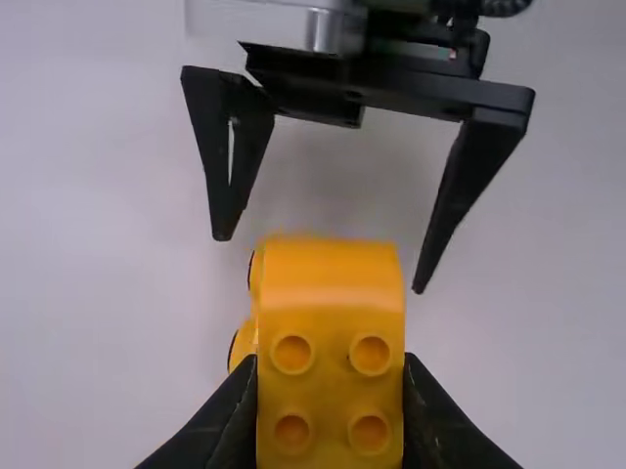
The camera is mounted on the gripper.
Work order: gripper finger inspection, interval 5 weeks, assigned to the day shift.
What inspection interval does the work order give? 5 weeks
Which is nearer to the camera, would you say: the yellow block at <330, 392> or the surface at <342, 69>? The yellow block at <330, 392>.
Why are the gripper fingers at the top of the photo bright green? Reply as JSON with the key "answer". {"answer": "They aren't green; the gripper fingers at the top are black."}
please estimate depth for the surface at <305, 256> About 0.093 m.
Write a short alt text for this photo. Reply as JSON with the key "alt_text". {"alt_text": "A yellow-orange block in front of a pale surface, with black gripper fingers below it and another black gripper above."}
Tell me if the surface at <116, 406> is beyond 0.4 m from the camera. No.
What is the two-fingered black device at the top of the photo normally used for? It is normally used by a robot to grasp and hold objects.
